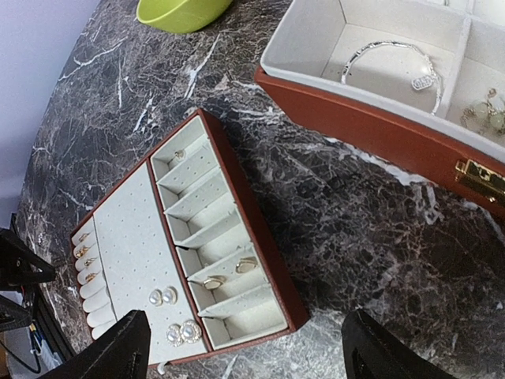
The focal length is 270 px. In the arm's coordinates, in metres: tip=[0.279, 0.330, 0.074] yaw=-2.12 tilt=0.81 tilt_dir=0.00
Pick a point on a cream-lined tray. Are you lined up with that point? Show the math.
Cream-lined tray: pixel (176, 228)
Going straight down, the gripper lands at: (285, 306)
Offset right in the picture ≈ -0.081 m
Offset up in the picture ≈ 0.044 m
Picture right, in the arm's axes = (cos(yaw), sin(yaw)) = (cos(-2.12), sin(-2.12)) = (-0.522, -0.853)
Picture up, in the arm's axes = (-sin(yaw), cos(yaw)) = (0.853, -0.522)
Move = offset right × picture right + offset up × picture up = -0.081 × (-0.522, -0.853) + 0.044 × (0.853, -0.522) = (0.080, 0.046) m
Target = tip + move = (0.279, 0.330) + (0.080, 0.046) = (0.359, 0.376) m
Distance to move = √(0.080² + 0.046²) = 0.092 m
Lined up (within 0.02 m)? 0.092 ≥ 0.02, so no
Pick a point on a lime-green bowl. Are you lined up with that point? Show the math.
Lime-green bowl: pixel (174, 16)
Going straight down, the gripper lands at: (285, 306)
Offset right in the picture ≈ -0.078 m
Offset up in the picture ≈ 0.215 m
Picture right, in the arm's axes = (cos(yaw), sin(yaw)) = (cos(-2.12), sin(-2.12)) = (-0.522, -0.853)
Picture up, in the arm's axes = (-sin(yaw), cos(yaw)) = (0.853, -0.522)
Move = offset right × picture right + offset up × picture up = -0.078 × (-0.522, -0.853) + 0.215 × (0.853, -0.522) = (0.224, -0.046) m
Target = tip + move = (0.279, 0.330) + (0.224, -0.046) = (0.503, 0.284) m
Distance to move = √(0.224² + (-0.046)²) = 0.229 m
Lined up (within 0.02 m)? 0.229 ≥ 0.02, so no
